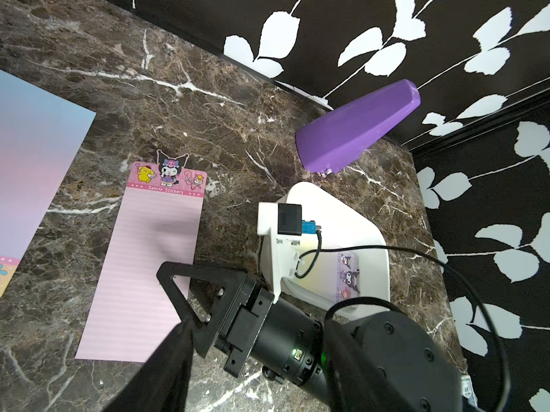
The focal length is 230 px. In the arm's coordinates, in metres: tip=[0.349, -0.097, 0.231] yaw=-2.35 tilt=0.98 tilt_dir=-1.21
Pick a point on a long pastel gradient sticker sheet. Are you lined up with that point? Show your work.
Long pastel gradient sticker sheet: at (1, 158)
Going straight down, the gripper lands at: (154, 311)
Offset right in the picture ≈ -0.167 m
Offset up in the picture ≈ 0.136 m
Picture right, in the arm's axes = (cos(yaw), sin(yaw)) = (cos(-2.35), sin(-2.35)) = (-0.703, -0.711)
Picture up, in the arm's axes = (-sin(yaw), cos(yaw)) = (0.711, -0.703)
Move = offset right * picture right + offset up * picture up = -0.167 * (-0.703, -0.711) + 0.136 * (0.711, -0.703) = (0.214, 0.023) m
Goal = tip + move = (0.349, -0.097) + (0.214, 0.023) = (0.563, -0.074) m
Length of the move = sqrt(0.214^2 + 0.023^2) = 0.215 m
Lined up (within 0.02 m)? 0.215 >= 0.02, so no
